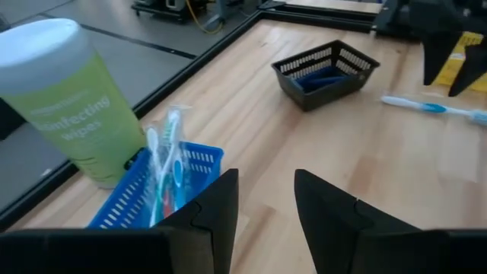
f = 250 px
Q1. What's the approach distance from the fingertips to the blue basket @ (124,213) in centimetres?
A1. 16.2

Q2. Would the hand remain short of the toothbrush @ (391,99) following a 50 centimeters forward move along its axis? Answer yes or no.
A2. no

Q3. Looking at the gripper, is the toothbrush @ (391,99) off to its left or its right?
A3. right

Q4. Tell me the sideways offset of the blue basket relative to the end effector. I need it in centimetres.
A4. left by 16.4

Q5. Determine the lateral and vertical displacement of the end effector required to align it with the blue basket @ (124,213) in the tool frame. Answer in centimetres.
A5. left by 16.4, down by 13.8

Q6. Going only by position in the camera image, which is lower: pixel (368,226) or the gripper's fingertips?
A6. pixel (368,226)

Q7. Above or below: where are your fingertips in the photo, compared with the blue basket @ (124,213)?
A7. above

